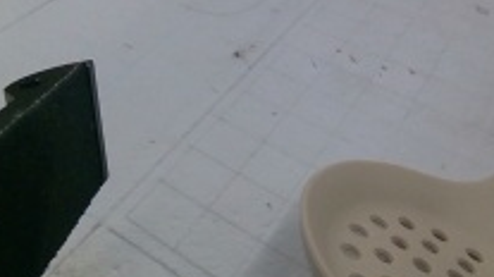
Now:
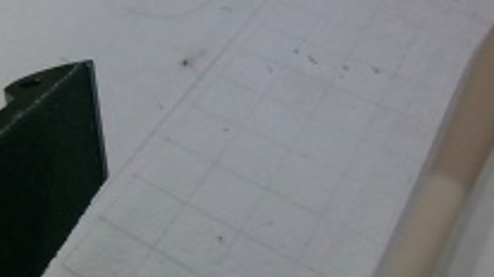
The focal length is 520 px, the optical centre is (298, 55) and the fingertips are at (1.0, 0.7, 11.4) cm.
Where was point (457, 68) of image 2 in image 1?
[486, 74]
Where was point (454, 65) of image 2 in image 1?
[484, 72]
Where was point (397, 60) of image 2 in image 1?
[431, 64]
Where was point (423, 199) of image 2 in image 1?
[452, 184]
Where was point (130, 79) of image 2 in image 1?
[186, 66]
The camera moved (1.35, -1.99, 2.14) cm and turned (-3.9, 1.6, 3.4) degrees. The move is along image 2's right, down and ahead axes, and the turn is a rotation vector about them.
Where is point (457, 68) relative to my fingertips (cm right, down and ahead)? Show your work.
Match in image 1: (486, 74)
Lens distortion: small
Corrected for the turn = (486, 74) rotated by (3.9, -1.6, -3.4) degrees = (470, 28)
Disparity in y = 28 − 68 = -40 px
Pixels from centre = 28 − 55 = -27 px
Depth = (focal length × move down − pixels from centre × move ahead) ÷ disparity = (520 × (-1.99) − (-27) × 2.14) ÷ (-40) = (-1034.8 − (-57.78)) ÷ (-40) = -977.02 ÷ (-40) = 24.4 cm
Right of the camera = (x − centre x) × depth ÷ focal length = (457 − 298) × 24.4 ÷ 520 = 7.5 cm
Down from the camera = (y − centre y) × depth ÷ focal length = (68 − 55) × 24.4 ÷ 520 = 0.6 cm
From the fingertips = (right, down, depth) − fingertips = (7.5, 0.6, 24.4) − (1.0, 0.7, 11.4) = (6.5, -0.1, 13.0) cm
If I closed now, would that point be between the fingertips? no
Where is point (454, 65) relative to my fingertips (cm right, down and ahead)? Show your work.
Match in image 1: (484, 72)
Lens distortion: small
Corrected for the turn = (484, 72) rotated by (3.9, -1.6, -3.4) degrees = (468, 26)
Disparity in y = 26 − 65 = -39 px
Pixels from centre = 26 − 55 = -29 px
Depth = (focal length × move down − pixels from centre × move ahead) ÷ disparity = (520 × (-1.99) − (-29) × 2.14) ÷ (-39) = (-1034.8 − (-62.06)) ÷ (-39) = -972.74 ÷ (-39) = 24.9 cm
Right of the camera = (x − centre x) × depth ÷ focal length = (454 − 298) × 24.9 ÷ 520 = 7.5 cm
Down from the camera = (y − centre y) × depth ÷ focal length = (65 − 55) × 24.9 ÷ 520 = 0.5 cm
From the fingertips = (right, down, depth) − fingertips = (7.5, 0.5, 24.9) − (1.0, 0.7, 11.4) = (6.5, -0.2, 13.5) cm
If I closed now, would that point be between the fingertips? no
